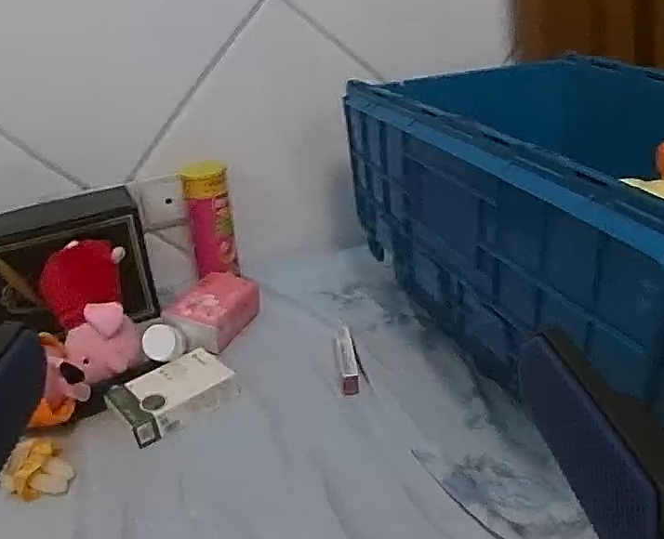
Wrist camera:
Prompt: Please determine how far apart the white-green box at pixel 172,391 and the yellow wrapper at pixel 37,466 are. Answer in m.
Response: Looks like 0.177 m.

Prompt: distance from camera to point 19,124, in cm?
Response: The camera is 74.4 cm from point 19,124.

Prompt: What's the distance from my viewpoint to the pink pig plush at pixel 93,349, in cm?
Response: Its depth is about 64.5 cm.

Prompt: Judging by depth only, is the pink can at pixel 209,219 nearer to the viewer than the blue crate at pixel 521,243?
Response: nope

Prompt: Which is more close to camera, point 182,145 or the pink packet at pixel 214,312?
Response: The nearer one is the pink packet at pixel 214,312.

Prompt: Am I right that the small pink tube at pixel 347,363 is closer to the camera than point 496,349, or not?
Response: nope

